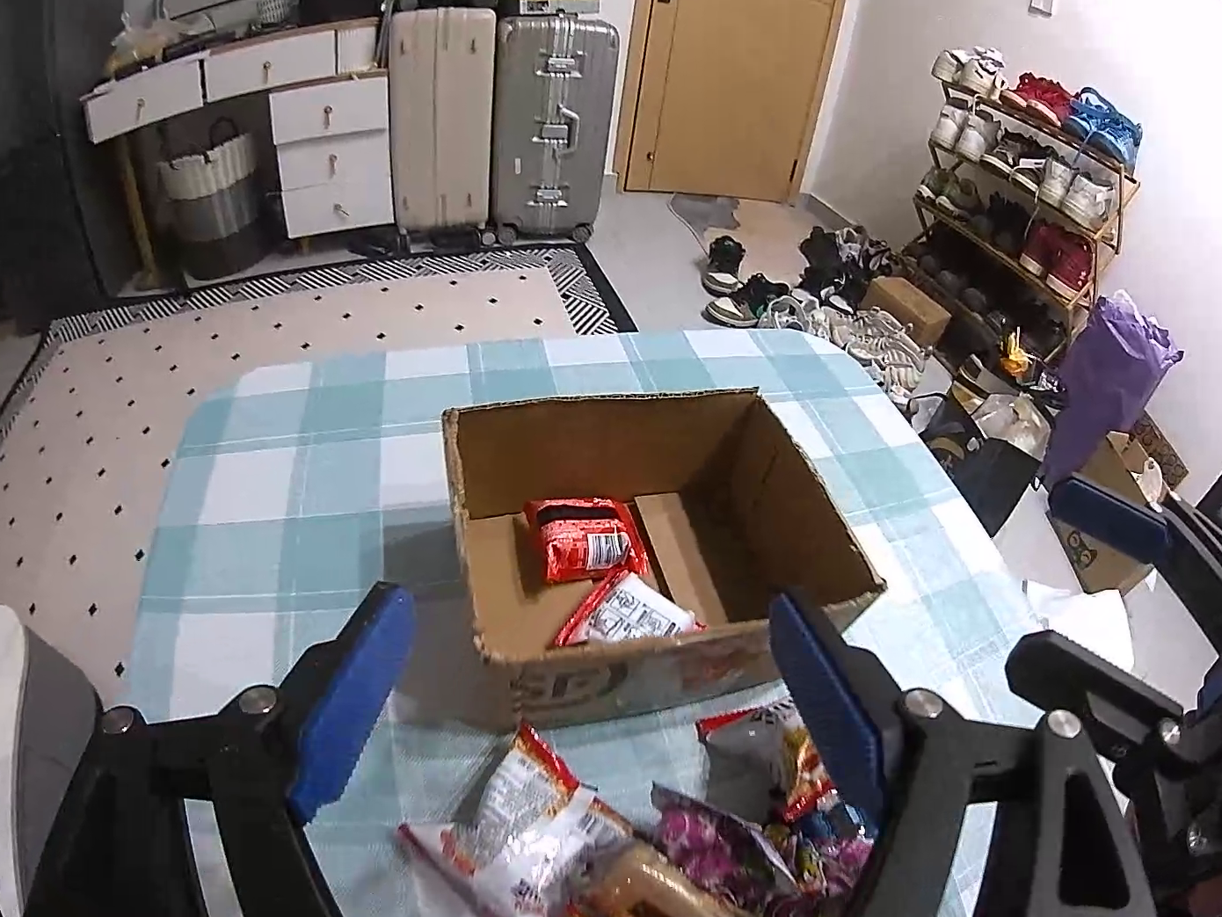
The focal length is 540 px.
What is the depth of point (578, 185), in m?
1.975
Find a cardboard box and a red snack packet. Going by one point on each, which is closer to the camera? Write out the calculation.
Cardboard box: pixel (739, 522), depth ≈ 44.9 cm
Red snack packet: pixel (584, 534), depth ≈ 39.0 cm
Depths: 39.0 < 44.9
Closer to the camera: red snack packet
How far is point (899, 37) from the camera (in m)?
1.981
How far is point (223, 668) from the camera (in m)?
0.311
